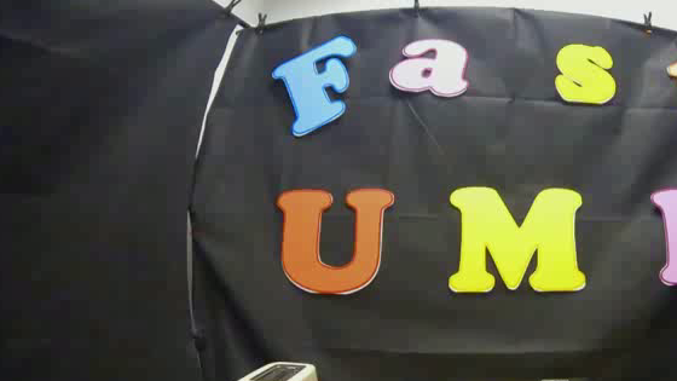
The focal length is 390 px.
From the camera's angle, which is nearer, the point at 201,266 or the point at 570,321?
the point at 570,321

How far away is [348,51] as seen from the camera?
1.142 m

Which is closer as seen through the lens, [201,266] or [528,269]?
[528,269]

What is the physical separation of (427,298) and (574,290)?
0.358 m

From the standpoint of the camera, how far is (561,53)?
94.7 centimetres

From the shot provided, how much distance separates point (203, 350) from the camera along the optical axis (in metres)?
0.968

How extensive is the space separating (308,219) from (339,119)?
0.324 meters

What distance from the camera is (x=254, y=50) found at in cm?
123.6

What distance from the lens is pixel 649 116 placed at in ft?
2.597

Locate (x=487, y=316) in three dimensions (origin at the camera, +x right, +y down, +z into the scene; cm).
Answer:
(33.5, 32.9, 79.5)

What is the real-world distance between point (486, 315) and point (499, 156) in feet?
1.487

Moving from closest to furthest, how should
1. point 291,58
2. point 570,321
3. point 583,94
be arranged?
point 570,321 < point 583,94 < point 291,58

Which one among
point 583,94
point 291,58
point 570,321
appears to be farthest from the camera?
point 291,58

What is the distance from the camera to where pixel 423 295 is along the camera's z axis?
0.861 metres

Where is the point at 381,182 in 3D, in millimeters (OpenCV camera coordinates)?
(109, -24, 994)

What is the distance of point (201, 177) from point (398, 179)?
1.867 ft

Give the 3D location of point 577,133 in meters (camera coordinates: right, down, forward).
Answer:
(0.600, -0.194, 0.863)

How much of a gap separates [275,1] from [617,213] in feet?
5.003

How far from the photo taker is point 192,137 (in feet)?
3.554

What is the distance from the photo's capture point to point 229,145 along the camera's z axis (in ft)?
3.629

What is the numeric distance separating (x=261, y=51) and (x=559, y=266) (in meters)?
1.183

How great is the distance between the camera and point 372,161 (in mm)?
1016

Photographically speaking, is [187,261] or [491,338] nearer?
[491,338]
